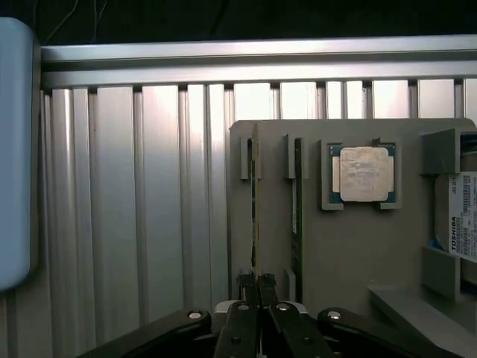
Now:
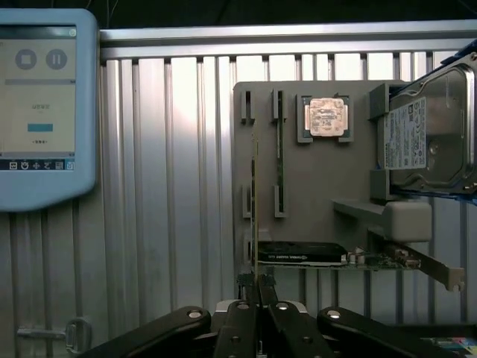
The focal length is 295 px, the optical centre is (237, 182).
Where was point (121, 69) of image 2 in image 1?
[73, 101]
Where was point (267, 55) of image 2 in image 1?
[278, 82]
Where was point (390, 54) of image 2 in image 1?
[451, 80]
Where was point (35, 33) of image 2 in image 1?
out of view
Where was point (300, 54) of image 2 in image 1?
[324, 81]
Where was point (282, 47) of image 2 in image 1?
[298, 71]
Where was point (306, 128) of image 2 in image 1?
[334, 190]
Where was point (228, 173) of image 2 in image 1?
[222, 248]
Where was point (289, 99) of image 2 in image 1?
[310, 147]
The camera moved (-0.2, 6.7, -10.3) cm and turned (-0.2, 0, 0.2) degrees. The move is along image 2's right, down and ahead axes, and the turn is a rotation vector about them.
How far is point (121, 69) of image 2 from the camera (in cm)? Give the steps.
Same point in image 1: (73, 101)
Lens distortion: small
Corrected for the turn = (73, 101) rotated by (0.2, 0, -0.2) degrees = (73, 100)
Disparity in x = 73 - 121 = -48 px
Pixels from centre = 73 - 237 = -164 px
Depth = (focal length * move right - pixels from centre * move ahead) / disparity = (295 * (-0.2) - (-164) * (-10.3)) / (-48) = (-59 - 1689.2) / (-48) = -1748.2 / (-48) = 36.4 cm
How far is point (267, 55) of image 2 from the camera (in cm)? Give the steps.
Same point in image 1: (278, 82)
Lens distortion: small
Corrected for the turn = (278, 82) rotated by (0.2, 0, -0.2) degrees = (278, 81)
Disparity in y = 81 - 55 = 26 px
Pixels from centre = 81 - 182 = -101 px
Depth = (focal length * move down - pixels from centre * move ahead) / disparity = (295 * 6.7 - (-101) * (-10.3)) / 26 = (1976.5 - 1040.3) / 26 = 936.2 / 26 = 36.0 cm
